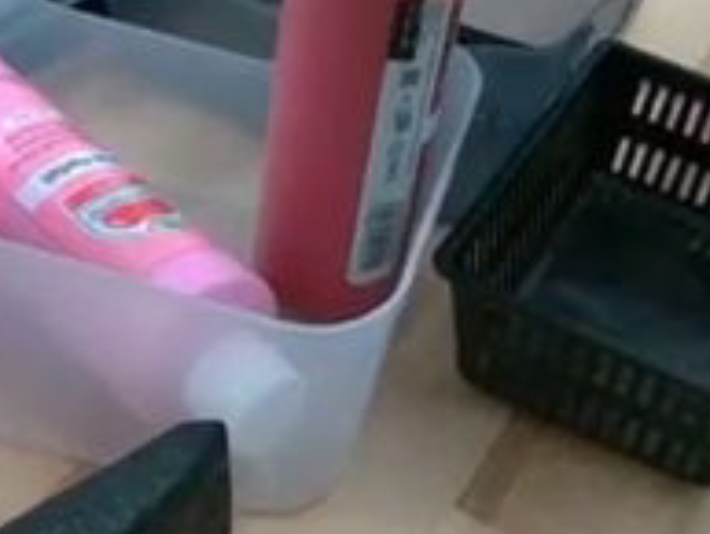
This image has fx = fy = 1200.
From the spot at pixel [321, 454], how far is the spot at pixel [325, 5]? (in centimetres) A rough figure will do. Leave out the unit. 12
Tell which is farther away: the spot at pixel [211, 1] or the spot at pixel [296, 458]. spot at pixel [211, 1]
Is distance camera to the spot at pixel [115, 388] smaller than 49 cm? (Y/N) Y
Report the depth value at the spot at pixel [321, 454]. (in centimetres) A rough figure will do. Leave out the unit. 32
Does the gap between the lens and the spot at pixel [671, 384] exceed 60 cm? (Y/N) N
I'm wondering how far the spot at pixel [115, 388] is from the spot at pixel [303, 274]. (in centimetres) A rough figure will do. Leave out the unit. 7
